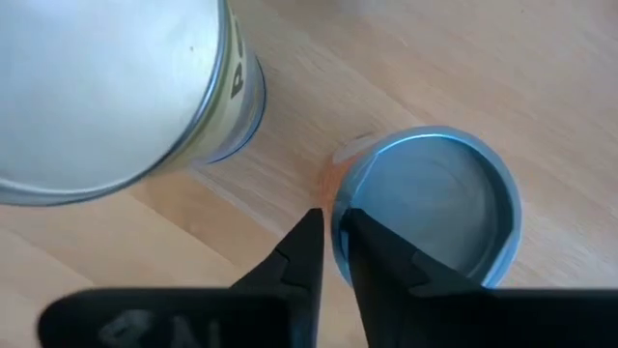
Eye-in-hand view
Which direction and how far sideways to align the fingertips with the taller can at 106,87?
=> 5.0 cm left to line up with the taller can at 106,87.
